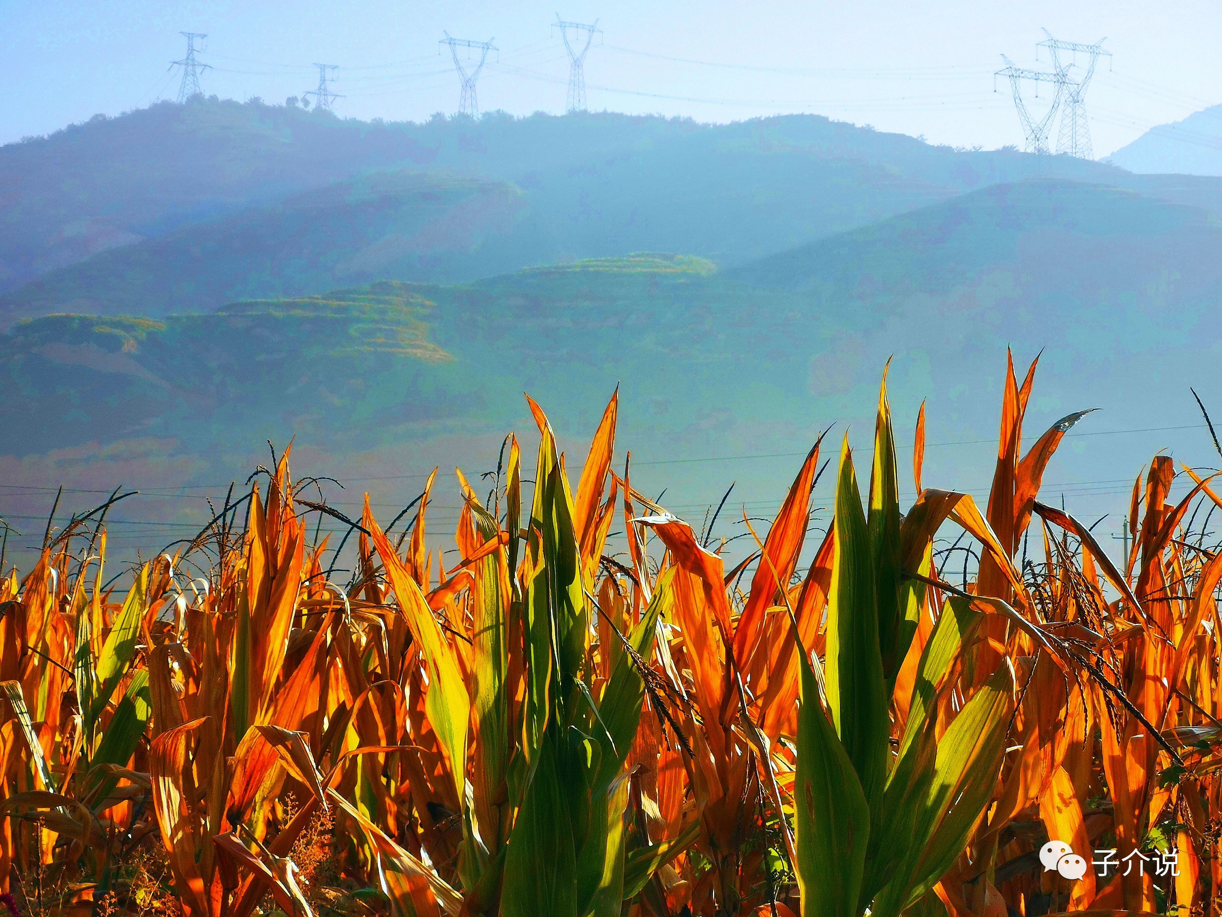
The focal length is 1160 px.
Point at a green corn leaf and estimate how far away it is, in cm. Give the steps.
Pixel: (856, 642)
Endpoints: (844, 440), (874, 807)
Span in the image = sqrt((874 - 844)^2 + (807 - 440)^2) = 368 px
Actual span ≈ 45.0 cm
Depth = focal length * actual span / span in the image = 1160 * 45.0 / 368 = 141.8 cm
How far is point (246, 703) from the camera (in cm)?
191.7
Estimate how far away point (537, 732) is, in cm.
149.9
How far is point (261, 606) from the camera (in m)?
1.922
